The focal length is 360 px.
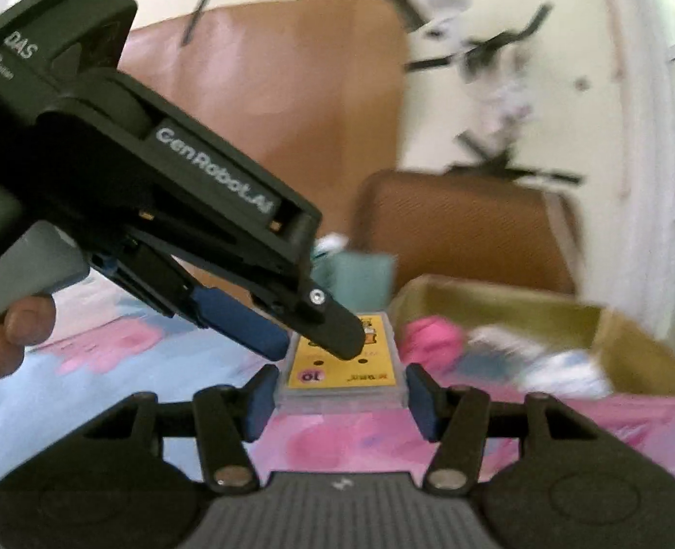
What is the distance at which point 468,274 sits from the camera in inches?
19.86

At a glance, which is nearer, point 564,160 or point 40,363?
point 40,363

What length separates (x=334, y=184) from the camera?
54.6 cm

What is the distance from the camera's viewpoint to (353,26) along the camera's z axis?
18.91 inches

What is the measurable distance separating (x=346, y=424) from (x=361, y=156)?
0.399 metres

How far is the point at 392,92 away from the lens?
490 millimetres

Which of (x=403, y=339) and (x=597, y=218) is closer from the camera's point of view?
(x=403, y=339)

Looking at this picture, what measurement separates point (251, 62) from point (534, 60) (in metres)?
0.470

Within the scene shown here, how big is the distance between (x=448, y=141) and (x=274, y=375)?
493 millimetres

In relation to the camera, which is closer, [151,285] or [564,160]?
[151,285]

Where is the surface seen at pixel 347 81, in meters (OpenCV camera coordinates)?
(0.014, -0.295, 0.500)

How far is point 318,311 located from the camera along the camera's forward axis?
0.386ft

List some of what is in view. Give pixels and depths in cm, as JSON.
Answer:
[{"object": "brown chair", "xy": [461, 227], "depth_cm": 50.0}]

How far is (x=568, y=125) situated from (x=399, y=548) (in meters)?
0.627

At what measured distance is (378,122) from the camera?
1.663 feet

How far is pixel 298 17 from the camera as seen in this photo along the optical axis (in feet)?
1.619

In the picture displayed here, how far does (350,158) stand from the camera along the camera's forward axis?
1.741 ft

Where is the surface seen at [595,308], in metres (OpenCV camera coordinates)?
(0.363, 0.043, 0.414)
